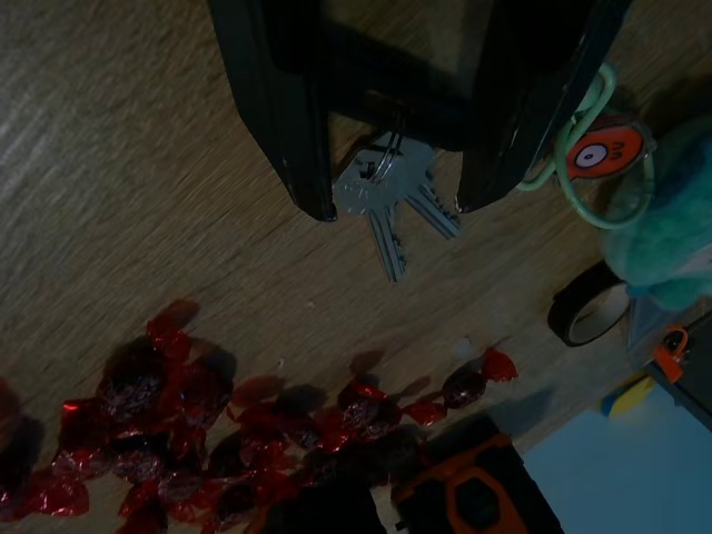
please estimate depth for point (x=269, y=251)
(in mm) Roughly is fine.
129 mm
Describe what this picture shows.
A dark gripper is over a pair of keys on a wooden surface, with red-wrapped candies, a roll of tape, a teal fuzzy item and other small things around it.
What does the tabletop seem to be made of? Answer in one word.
Wood
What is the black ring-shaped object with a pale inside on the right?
It looks like a roll of black tape.
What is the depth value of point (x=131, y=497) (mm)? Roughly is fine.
165 mm
